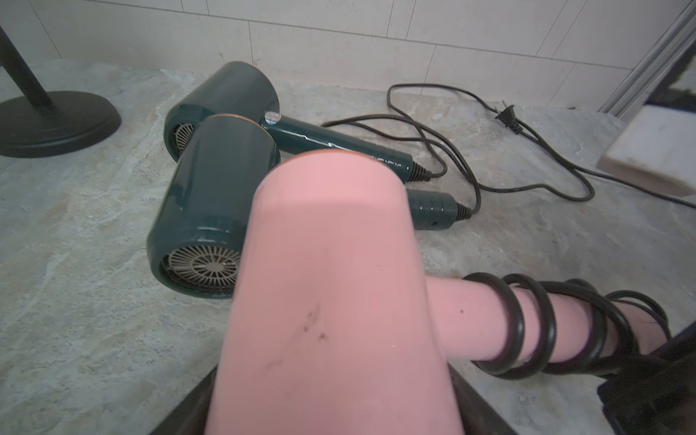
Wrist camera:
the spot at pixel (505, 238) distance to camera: 24.0 centimetres
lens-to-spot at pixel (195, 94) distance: 20.9 centimetres
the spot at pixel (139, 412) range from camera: 12.5 centimetres
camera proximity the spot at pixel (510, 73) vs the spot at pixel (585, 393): the spot at pixel (585, 393)
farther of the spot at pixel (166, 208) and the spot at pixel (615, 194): the spot at pixel (615, 194)
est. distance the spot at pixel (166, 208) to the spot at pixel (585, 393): 27.8 centimetres
